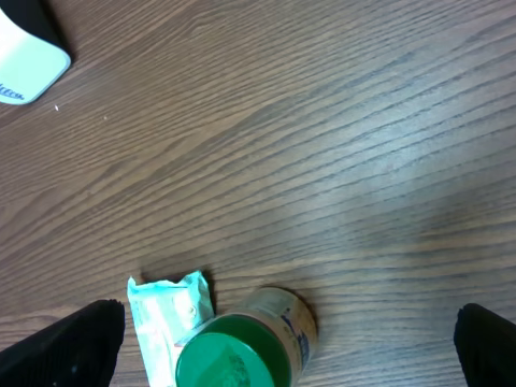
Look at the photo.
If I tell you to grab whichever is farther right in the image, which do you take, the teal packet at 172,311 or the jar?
the jar

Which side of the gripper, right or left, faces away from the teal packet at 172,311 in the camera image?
right

